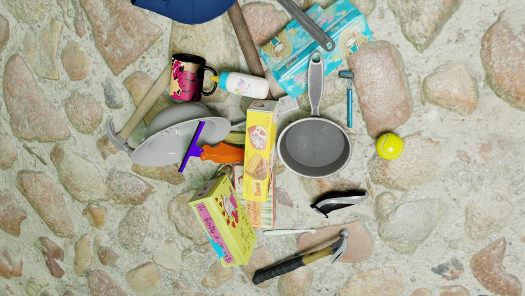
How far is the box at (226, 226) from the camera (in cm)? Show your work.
Edge pixels: (204, 182), (245, 265)
Real size ≈ 24.8 cm
Apparent size = √((245 − 204)² + (265 − 182)²) = 93 px
Focal length ≈ 380 px
Distance from the camera = focal length × real size ÷ apparent size = 380 × 24.8 ÷ 93 = 101.3 cm
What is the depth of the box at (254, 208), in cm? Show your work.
Edge pixels: (273, 166), (273, 227)
Real size ≈ 17.2 cm
Apparent size = 227 − 166 = 61 px
Distance from the camera = focal length × real size ÷ apparent size = 380 × 17.2 ÷ 61 = 107.1 cm
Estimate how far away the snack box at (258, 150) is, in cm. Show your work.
Edge pixels: (262, 99), (256, 201)
Real size ≈ 24.8 cm
Apparent size = √((262 − 256)² + (201 − 99)²) = 102 px
Distance from the camera = focal length × real size ÷ apparent size = 380 × 24.8 ÷ 102 = 92.4 cm
